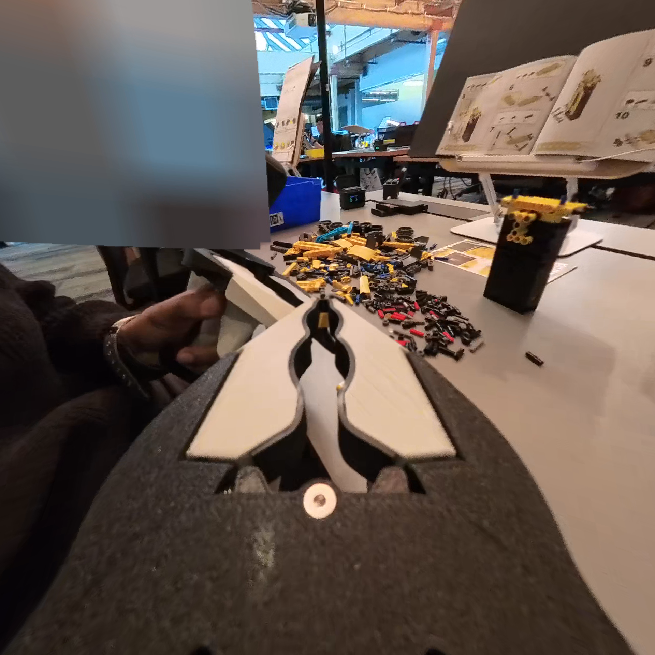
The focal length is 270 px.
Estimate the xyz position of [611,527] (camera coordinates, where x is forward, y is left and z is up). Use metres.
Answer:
(0.152, -0.157, -0.110)

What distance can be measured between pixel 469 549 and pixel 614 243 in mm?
670

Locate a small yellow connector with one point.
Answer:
(323,320)

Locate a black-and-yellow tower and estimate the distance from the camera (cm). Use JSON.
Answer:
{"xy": [517, 262], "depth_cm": 31.3}

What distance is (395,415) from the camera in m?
0.074

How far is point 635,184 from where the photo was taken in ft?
8.318

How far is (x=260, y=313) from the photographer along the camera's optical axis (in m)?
0.158

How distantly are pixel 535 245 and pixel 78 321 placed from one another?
46.2cm

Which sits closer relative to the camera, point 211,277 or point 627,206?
point 211,277

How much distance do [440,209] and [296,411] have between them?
86.9cm

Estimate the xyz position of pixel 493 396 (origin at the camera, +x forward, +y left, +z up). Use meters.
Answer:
(0.231, -0.139, -0.058)

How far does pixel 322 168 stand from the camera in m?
4.440

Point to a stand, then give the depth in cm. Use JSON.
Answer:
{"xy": [546, 165], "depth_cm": 40.7}

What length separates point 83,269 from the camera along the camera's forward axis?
9.234ft

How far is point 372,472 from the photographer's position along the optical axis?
0.072 m

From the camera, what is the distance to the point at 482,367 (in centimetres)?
26.1

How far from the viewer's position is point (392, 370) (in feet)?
0.291

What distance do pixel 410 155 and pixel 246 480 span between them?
738mm

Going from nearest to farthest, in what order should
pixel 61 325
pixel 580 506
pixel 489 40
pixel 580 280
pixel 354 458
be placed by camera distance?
pixel 354 458, pixel 580 506, pixel 61 325, pixel 580 280, pixel 489 40

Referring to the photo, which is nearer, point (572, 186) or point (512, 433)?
point (512, 433)
